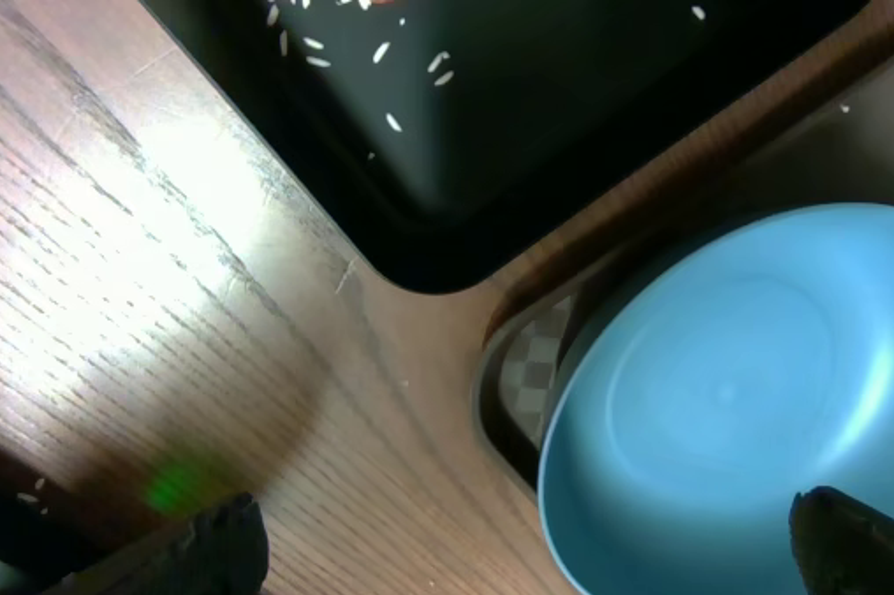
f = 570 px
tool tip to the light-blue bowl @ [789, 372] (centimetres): 21.6
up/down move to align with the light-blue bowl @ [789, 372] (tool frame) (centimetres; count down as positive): 7.0
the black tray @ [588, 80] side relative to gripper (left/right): right
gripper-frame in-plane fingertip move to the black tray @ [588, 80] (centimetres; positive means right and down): (2.2, -5.9)
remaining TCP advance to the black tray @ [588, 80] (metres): 0.146
